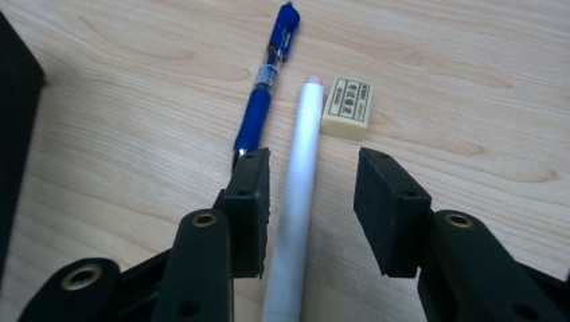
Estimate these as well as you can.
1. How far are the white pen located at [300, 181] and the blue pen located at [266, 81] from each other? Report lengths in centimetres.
6.4 cm
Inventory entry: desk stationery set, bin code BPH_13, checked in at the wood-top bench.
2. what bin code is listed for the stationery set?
The listed bin code is BPH_13.
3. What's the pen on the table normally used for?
It's normally used for writing.
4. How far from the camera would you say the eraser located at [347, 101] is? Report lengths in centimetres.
14.9 cm
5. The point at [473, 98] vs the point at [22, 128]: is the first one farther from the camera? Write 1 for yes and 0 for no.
1
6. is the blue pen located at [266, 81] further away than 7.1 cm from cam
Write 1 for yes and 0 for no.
1
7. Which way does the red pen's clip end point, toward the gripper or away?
The pen is blue, not red, and its clip end points away from the gripper.
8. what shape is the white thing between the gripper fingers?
long thin cylinder
